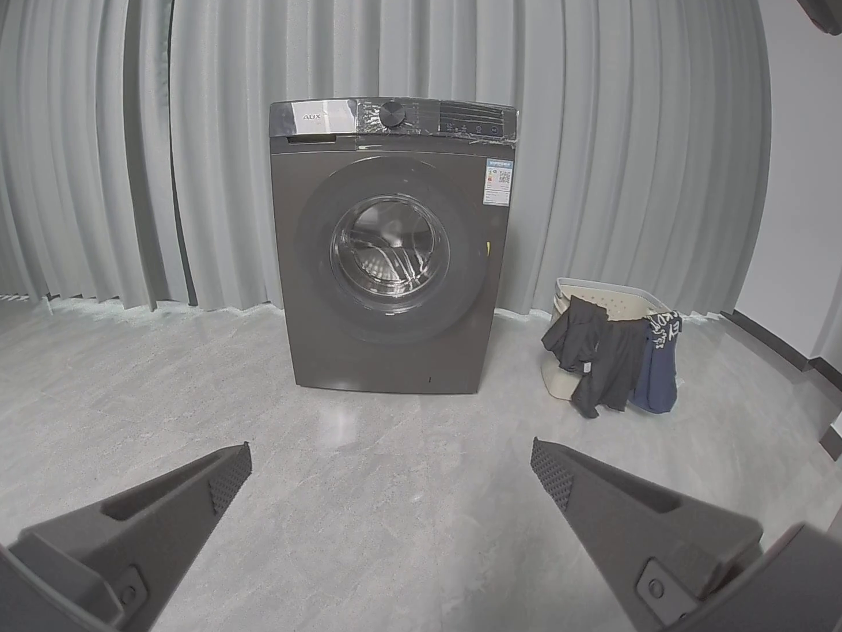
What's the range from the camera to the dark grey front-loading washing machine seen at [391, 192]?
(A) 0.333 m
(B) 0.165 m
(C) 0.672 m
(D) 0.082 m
C
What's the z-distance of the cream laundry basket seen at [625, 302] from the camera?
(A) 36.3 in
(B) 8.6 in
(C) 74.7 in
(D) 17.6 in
A
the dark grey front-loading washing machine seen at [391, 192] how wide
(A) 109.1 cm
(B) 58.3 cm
B
